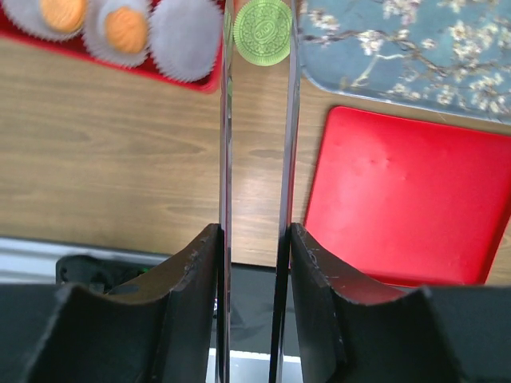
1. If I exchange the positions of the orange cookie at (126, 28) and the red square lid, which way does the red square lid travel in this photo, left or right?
left
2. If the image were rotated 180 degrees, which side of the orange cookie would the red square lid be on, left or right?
left
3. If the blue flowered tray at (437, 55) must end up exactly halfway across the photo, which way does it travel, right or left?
left
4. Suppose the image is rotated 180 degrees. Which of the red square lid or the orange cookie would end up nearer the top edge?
the red square lid
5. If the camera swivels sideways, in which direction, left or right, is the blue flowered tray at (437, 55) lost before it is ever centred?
left
